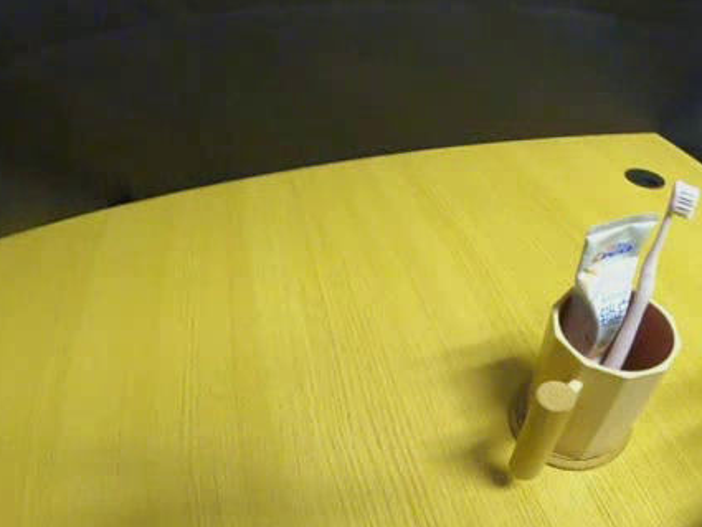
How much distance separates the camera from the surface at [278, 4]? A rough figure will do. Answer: 46 cm
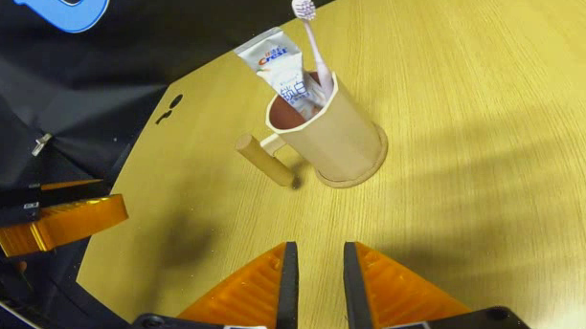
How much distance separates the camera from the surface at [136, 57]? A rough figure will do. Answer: 75 cm
